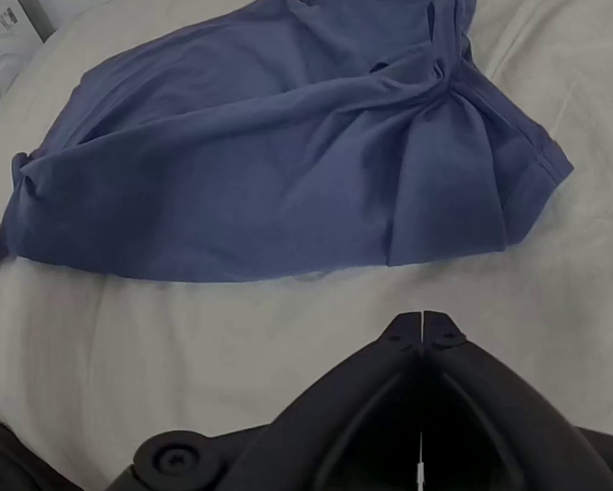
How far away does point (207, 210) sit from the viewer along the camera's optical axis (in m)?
0.23

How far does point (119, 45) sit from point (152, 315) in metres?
0.54

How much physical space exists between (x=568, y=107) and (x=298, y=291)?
0.711 feet

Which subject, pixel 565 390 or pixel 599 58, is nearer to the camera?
pixel 565 390

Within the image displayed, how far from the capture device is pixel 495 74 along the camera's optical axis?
21.5 cm

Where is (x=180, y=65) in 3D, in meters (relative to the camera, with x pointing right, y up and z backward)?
(-0.157, 0.190, -0.364)

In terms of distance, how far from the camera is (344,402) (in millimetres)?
74

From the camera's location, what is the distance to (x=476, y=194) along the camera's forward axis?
0.540 ft

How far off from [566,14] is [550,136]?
15.8cm

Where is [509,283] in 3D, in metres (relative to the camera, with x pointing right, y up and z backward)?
(0.100, -0.023, -0.160)

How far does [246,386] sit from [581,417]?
0.559 ft

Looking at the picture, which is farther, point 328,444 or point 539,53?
point 539,53

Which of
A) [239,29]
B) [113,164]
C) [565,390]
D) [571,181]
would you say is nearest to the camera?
[565,390]

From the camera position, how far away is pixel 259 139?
229 mm

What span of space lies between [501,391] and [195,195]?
218 millimetres

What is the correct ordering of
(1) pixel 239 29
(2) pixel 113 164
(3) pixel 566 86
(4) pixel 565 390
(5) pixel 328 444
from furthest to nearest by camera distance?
(1) pixel 239 29 > (2) pixel 113 164 > (3) pixel 566 86 > (4) pixel 565 390 > (5) pixel 328 444

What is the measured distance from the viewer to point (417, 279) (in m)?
0.18

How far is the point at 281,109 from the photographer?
21.7cm

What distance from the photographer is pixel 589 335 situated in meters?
0.13

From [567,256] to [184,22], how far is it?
563 millimetres

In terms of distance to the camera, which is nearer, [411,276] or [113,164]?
[411,276]

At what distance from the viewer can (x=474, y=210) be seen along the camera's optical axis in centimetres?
16.5

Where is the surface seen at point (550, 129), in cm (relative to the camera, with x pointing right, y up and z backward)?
(15.5, 7.2, -18.1)
